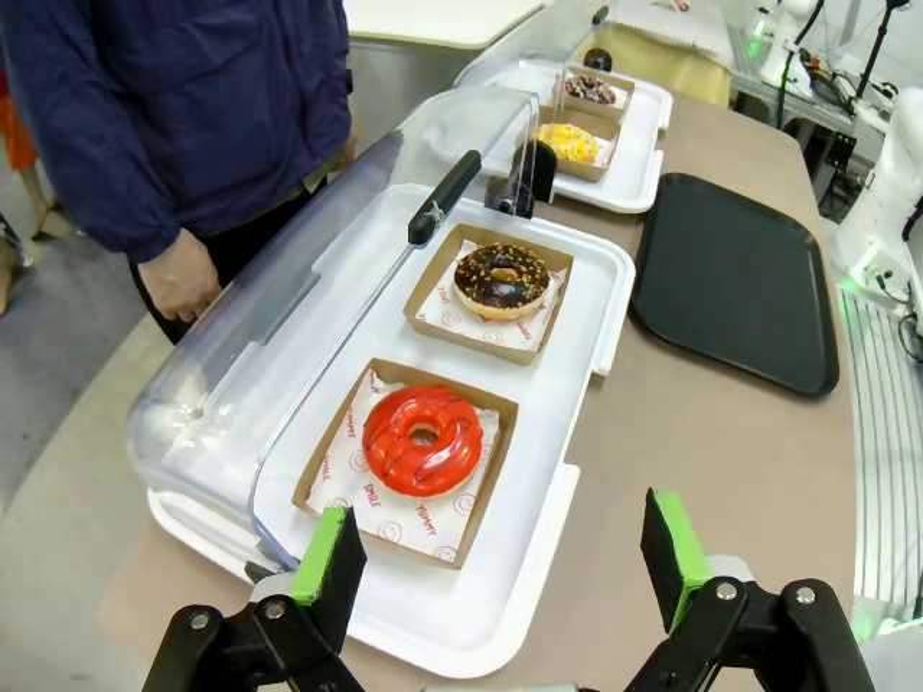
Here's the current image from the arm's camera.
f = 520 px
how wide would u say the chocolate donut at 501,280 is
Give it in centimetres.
9.2 centimetres
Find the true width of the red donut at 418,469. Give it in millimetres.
Maybe 89 millimetres.
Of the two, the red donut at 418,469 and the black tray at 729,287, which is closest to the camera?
Pretty sure it's the red donut.
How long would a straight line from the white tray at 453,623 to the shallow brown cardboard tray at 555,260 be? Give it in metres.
Approximately 0.368 metres.
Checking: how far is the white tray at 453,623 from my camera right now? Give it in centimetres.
It's about 33.1 centimetres away.
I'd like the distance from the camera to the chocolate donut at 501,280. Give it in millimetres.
Roughly 503 millimetres.
